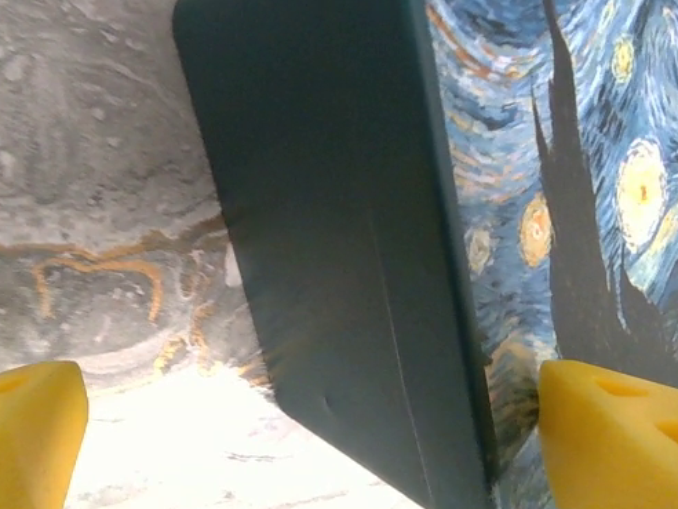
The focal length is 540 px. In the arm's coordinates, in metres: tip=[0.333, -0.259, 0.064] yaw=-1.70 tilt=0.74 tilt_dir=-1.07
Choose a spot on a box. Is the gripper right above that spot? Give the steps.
Box: at (317, 214)
Spot straight below the gripper: (183, 324)
Offset right in the image ≈ 0.008 m
Offset up in the image ≈ 0.029 m
Image right, in the arm's axes = (cos(yaw), sin(yaw)) = (cos(-1.70), sin(-1.70)) = (-0.129, -0.992)
Image up, in the arm's axes = (-sin(yaw), cos(yaw)) = (0.992, -0.129)
Move = offset right × image right + offset up × image up = 0.008 × (-0.129, -0.992) + 0.029 × (0.992, -0.129) = (0.028, -0.012) m
Target = tip + move = (0.333, -0.259) + (0.028, -0.012) = (0.361, -0.271) m
Length of the move = √(0.028² + (-0.012)²) = 0.030 m
Lined up (within 0.02 m)? 0.030 ≥ 0.02, so no
